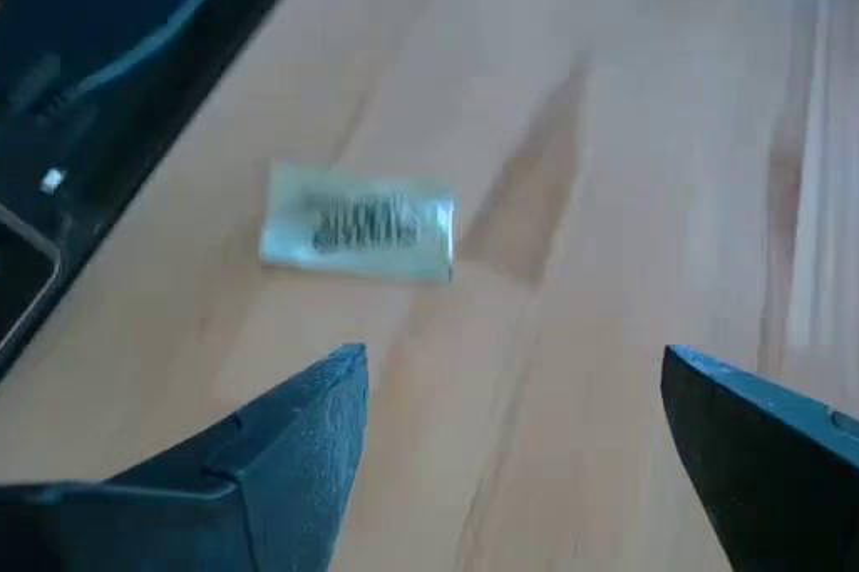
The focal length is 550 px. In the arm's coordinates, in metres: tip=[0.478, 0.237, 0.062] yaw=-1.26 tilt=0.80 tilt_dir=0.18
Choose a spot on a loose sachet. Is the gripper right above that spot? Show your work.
Loose sachet: at (359, 223)
Where the gripper would land: (475, 419)
Error right in the image ≈ -0.040 m
Error up in the image ≈ 0.061 m
Image right, in the arm's axes = (cos(yaw), sin(yaw)) = (cos(-1.26), sin(-1.26)) = (0.306, -0.952)
Image up, in the arm's axes = (-sin(yaw), cos(yaw)) = (0.952, 0.306)
Move = error right × image right + error up × image up = -0.040 × (0.306, -0.952) + 0.061 × (0.952, 0.306) = (0.046, 0.057) m
New position = tip + move = (0.478, 0.237) + (0.046, 0.057) = (0.524, 0.294) m
Distance to move = √(0.046² + 0.057²) = 0.073 m
Lined up (within 0.02 m)? 0.073 ≥ 0.02, so no
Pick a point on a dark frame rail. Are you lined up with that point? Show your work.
Dark frame rail: at (62, 121)
Where the gripper would land: (475, 419)
Error right in the image ≈ -0.133 m
Error up in the image ≈ 0.084 m
Image right, in the arm's axes = (cos(yaw), sin(yaw)) = (cos(-1.26), sin(-1.26)) = (0.306, -0.952)
Image up, in the arm's axes = (-sin(yaw), cos(yaw)) = (0.952, 0.306)
Move = error right × image right + error up × image up = -0.133 × (0.306, -0.952) + 0.084 × (0.952, 0.306) = (0.039, 0.152) m
New position = tip + move = (0.478, 0.237) + (0.039, 0.152) = (0.517, 0.389) m
Distance to move = √(0.039² + 0.152²) = 0.157 m
Lined up (within 0.02 m)? 0.157 ≥ 0.02, so no
